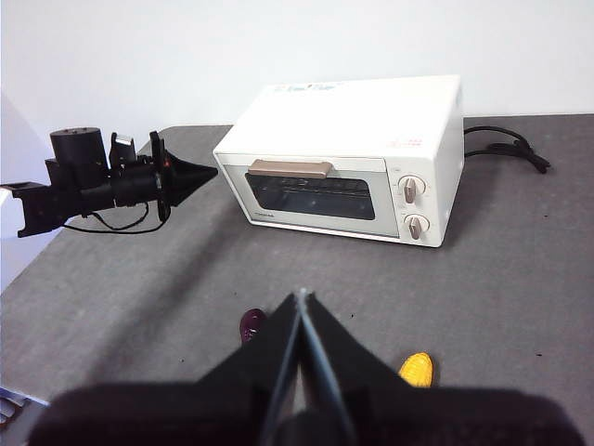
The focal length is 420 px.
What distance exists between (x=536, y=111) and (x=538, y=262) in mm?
381

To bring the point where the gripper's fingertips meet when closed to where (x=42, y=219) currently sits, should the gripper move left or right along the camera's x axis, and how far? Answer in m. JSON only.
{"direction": "left", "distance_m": 0.344}

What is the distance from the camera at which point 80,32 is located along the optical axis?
107.5 cm

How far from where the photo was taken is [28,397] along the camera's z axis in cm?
69.0

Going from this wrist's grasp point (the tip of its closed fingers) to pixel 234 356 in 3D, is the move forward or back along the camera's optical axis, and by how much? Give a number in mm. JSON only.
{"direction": "back", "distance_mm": 44}

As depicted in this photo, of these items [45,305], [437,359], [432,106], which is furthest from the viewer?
[45,305]

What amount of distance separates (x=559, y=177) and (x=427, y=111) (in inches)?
11.68

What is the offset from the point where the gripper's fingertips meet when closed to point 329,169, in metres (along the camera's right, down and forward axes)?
(0.035, -0.101, 0.466)

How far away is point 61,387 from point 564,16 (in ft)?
3.377

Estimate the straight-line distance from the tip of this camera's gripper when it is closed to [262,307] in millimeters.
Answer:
573

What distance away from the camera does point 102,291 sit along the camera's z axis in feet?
2.684

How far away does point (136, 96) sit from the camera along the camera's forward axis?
1182 mm

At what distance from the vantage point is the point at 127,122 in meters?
1.277

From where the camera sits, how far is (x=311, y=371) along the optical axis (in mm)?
105

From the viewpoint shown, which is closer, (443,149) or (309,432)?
(309,432)

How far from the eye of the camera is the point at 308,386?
0.110 meters

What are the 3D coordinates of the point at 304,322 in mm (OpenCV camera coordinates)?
(0, 27, 110)

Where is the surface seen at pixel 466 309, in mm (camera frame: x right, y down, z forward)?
(227, 124, 591)

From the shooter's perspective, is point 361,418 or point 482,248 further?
point 482,248

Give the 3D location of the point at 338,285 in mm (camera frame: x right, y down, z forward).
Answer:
(55, 104, 679)

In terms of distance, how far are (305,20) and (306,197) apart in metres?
0.406

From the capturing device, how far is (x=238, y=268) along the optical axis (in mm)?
767

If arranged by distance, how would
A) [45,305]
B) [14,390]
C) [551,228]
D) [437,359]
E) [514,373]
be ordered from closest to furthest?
1. [514,373]
2. [437,359]
3. [551,228]
4. [14,390]
5. [45,305]

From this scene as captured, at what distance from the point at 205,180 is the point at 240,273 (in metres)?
0.179

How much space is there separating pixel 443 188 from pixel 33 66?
4.059 feet

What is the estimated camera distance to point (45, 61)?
119.5 cm

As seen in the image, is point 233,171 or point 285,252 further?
point 285,252
